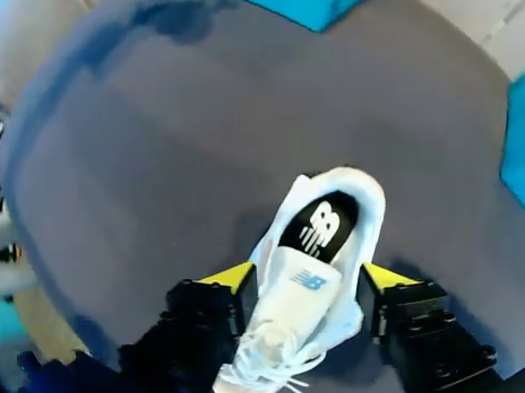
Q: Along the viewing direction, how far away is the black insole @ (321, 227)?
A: ~7.4 inches
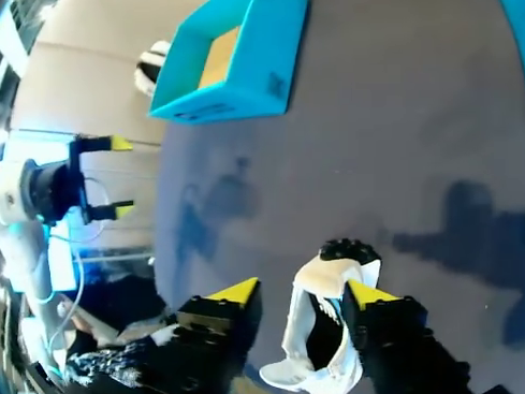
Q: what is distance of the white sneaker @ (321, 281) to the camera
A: ~8.5 inches
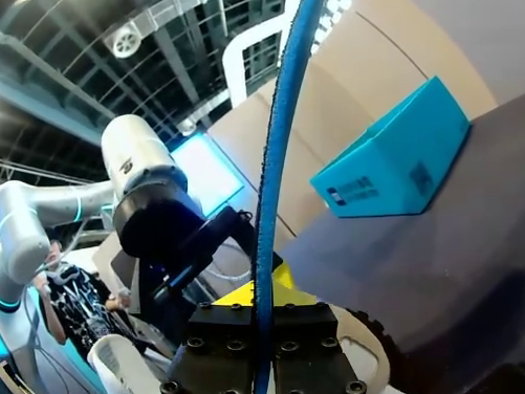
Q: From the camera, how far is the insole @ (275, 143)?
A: ~2.9 inches
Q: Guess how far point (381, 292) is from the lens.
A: ~8.5 inches
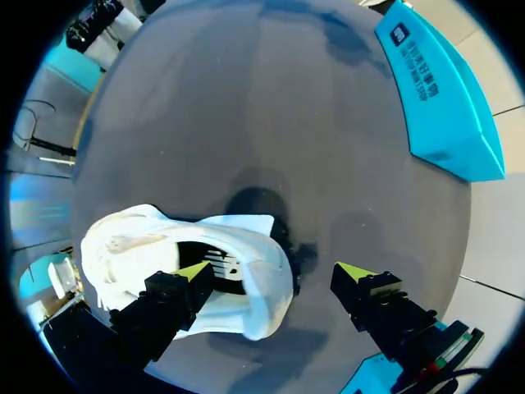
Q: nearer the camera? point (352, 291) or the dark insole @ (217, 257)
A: point (352, 291)
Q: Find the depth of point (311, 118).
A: ~7.7 inches
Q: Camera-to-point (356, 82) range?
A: ~8.0 inches
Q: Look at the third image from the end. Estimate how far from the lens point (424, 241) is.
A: ~9.1 inches
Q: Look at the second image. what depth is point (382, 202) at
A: ~10.7 inches
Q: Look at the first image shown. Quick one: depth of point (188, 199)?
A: ~11.0 inches
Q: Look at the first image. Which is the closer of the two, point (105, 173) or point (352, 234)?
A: point (352, 234)
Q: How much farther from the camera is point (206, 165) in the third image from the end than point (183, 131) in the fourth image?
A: 14.6 inches
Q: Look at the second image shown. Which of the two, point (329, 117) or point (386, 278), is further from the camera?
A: point (329, 117)
